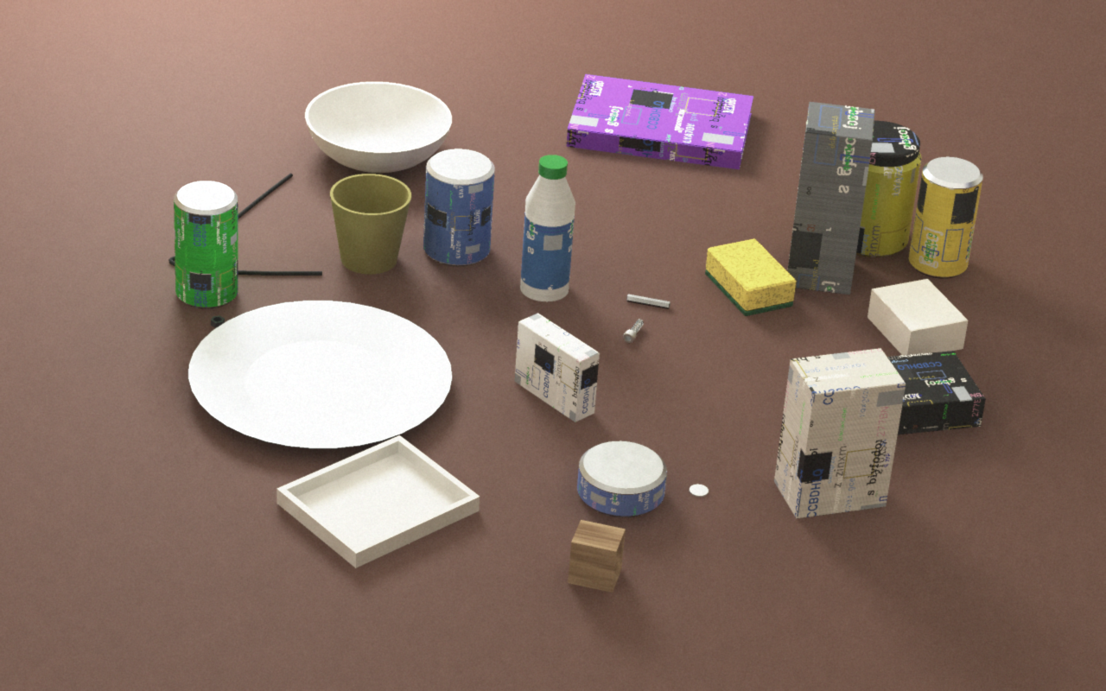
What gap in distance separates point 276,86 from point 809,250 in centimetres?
73.3

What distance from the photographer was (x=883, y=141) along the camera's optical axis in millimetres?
2938

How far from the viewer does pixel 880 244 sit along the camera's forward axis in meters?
2.969

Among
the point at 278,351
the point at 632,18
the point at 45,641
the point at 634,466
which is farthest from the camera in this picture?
the point at 632,18

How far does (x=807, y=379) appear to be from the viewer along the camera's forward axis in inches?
98.72

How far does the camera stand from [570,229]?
283.1 centimetres

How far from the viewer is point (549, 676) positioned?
235.3 centimetres

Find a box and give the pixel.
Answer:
[839, 433]

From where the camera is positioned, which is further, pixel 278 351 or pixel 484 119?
pixel 484 119

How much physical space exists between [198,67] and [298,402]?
0.733 metres

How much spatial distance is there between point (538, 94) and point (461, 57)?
0.426ft

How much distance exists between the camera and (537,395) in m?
2.713

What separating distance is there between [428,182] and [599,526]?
1.864ft

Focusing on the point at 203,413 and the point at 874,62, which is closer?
the point at 203,413

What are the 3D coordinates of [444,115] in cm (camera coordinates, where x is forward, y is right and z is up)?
(310.6, -12.6, 26.8)

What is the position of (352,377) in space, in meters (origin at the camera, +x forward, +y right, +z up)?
(2.715, -0.204, -0.033)

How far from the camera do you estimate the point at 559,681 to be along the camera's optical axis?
234.9 centimetres

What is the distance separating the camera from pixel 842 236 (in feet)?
9.435
